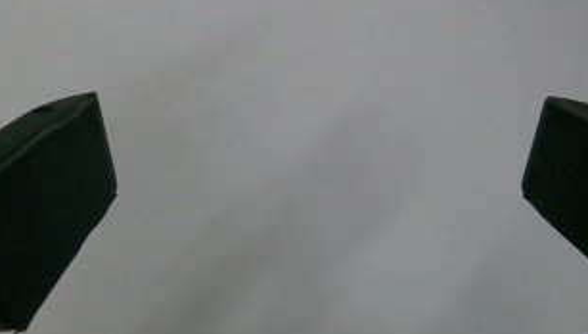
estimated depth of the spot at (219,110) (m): 0.184
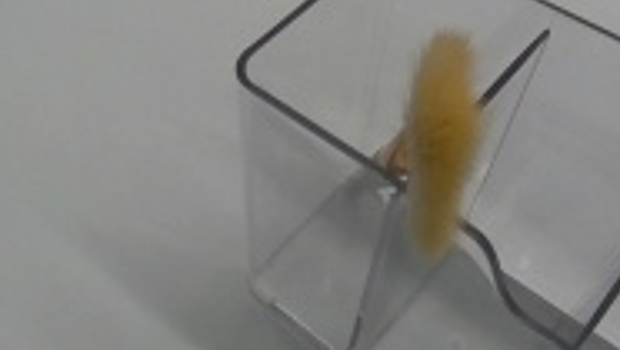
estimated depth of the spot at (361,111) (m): 0.201
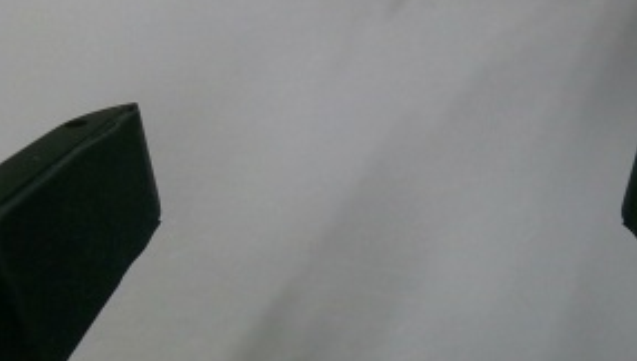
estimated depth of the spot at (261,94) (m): 0.200
